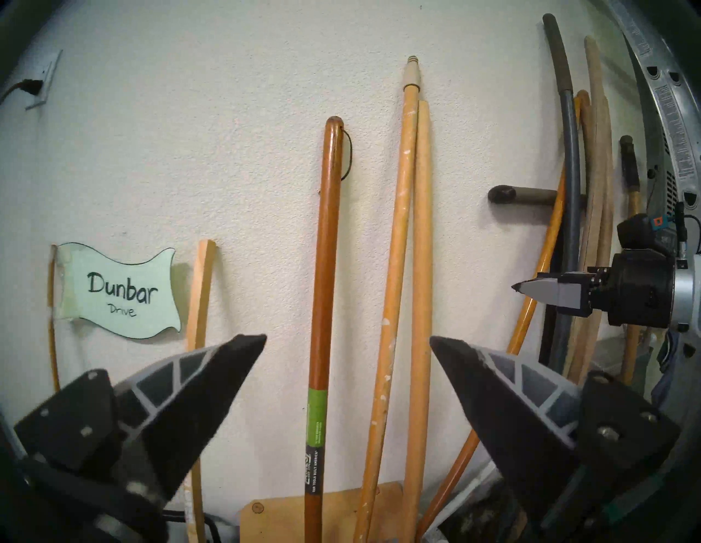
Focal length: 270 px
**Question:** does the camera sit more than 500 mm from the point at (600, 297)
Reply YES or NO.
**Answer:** NO

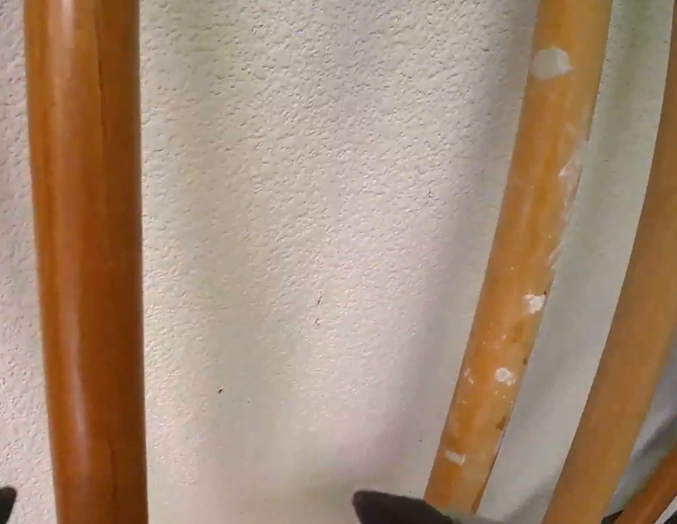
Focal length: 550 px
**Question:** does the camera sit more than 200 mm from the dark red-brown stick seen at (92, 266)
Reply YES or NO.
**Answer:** NO

